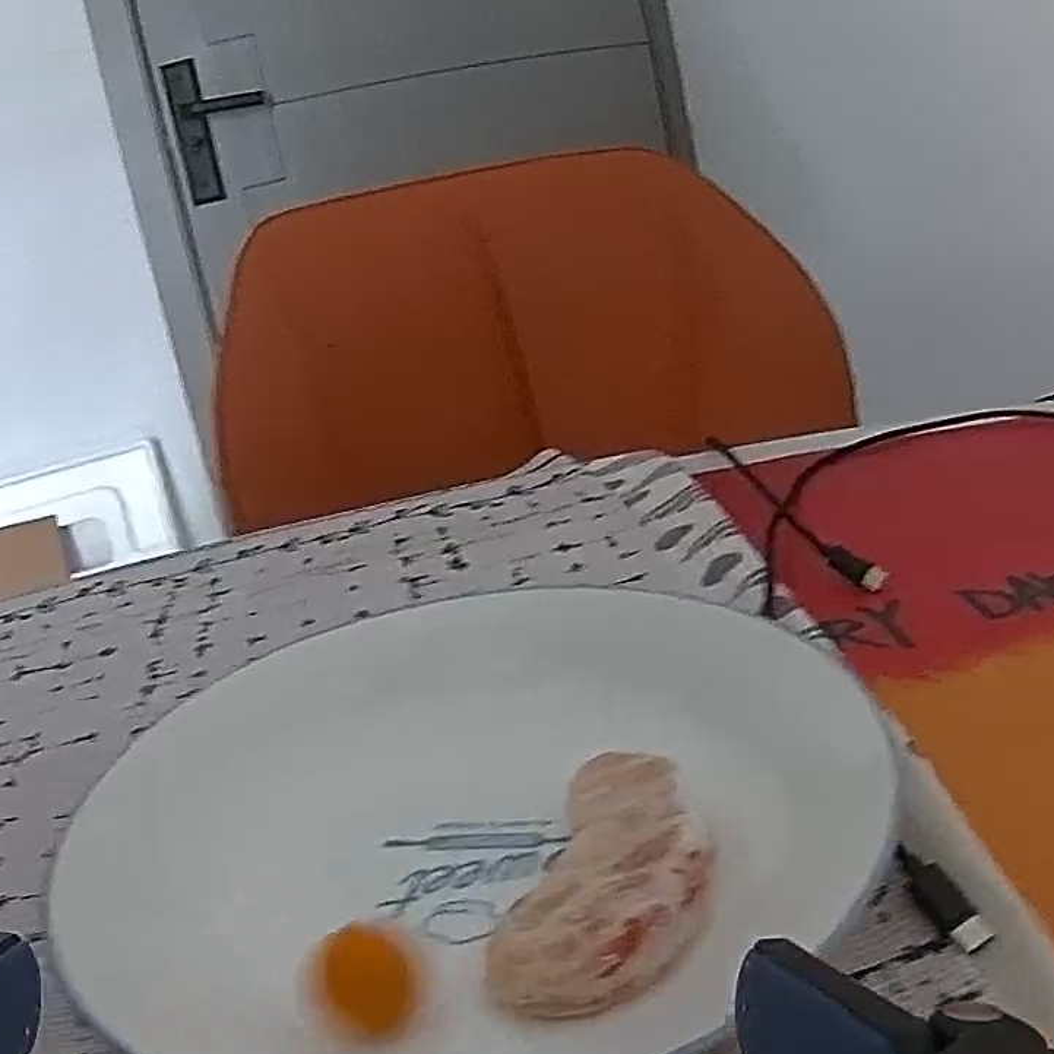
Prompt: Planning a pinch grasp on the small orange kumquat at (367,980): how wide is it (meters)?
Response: 0.03 m

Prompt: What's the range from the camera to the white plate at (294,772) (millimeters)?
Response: 324 mm

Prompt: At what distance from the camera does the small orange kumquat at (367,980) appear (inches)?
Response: 9 in

